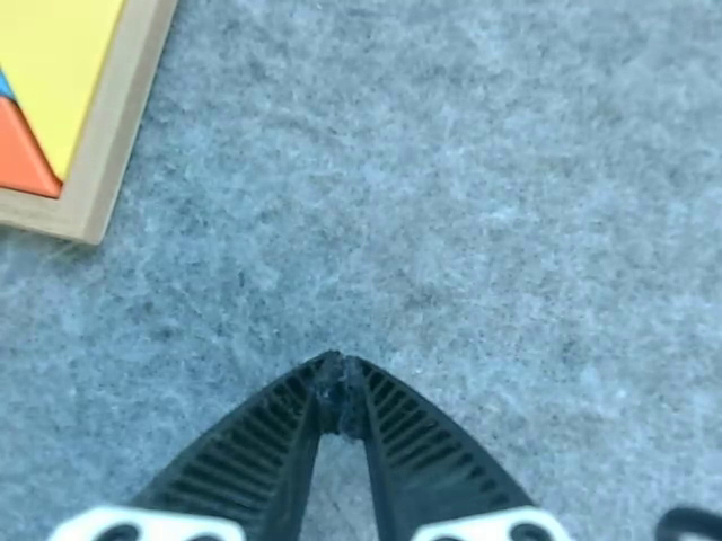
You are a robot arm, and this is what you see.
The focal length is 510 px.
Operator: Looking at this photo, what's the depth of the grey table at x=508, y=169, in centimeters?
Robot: 14.2 centimeters
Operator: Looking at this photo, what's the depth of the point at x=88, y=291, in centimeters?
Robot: 14.3 centimeters
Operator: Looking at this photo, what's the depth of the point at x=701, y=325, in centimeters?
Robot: 13.3 centimeters
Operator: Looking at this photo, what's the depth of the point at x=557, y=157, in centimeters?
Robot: 14.2 centimeters
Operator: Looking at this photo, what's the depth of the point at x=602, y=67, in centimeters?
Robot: 14.5 centimeters
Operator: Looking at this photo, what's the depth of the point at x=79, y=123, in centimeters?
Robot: 14.0 centimeters
